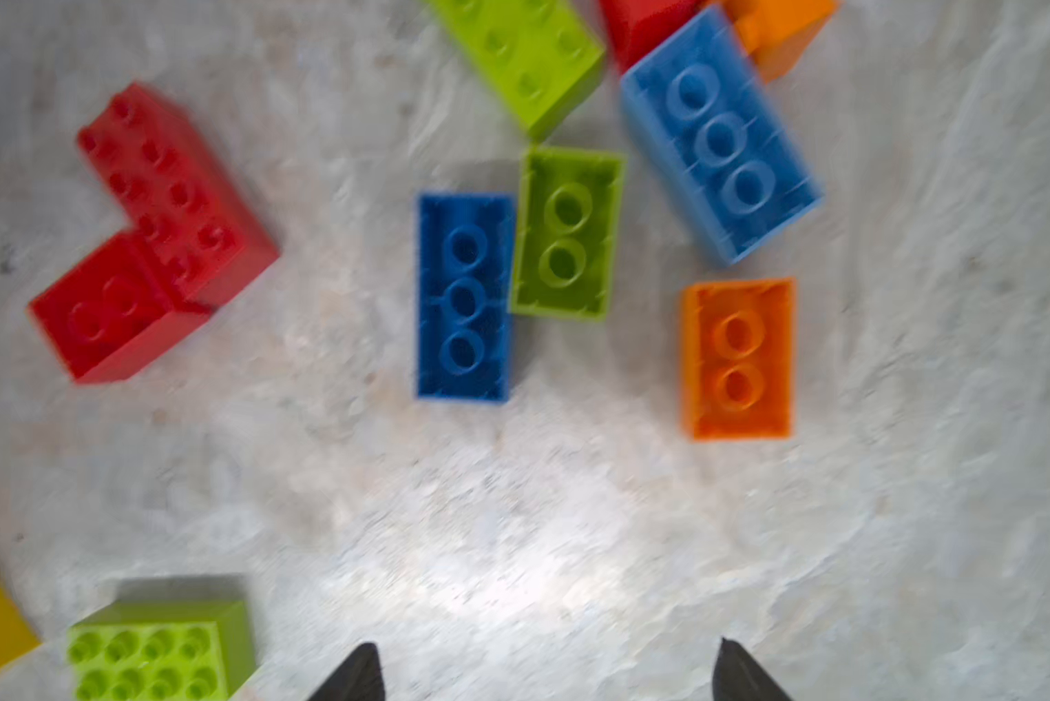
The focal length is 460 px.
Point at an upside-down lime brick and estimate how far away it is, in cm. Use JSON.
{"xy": [567, 235], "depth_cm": 15.4}
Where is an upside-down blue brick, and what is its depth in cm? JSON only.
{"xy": [466, 295], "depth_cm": 16.0}
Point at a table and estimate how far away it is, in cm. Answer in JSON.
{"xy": [507, 591], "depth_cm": 18.9}
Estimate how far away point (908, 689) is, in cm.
18.0
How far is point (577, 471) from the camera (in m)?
0.181
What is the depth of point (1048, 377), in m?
0.164
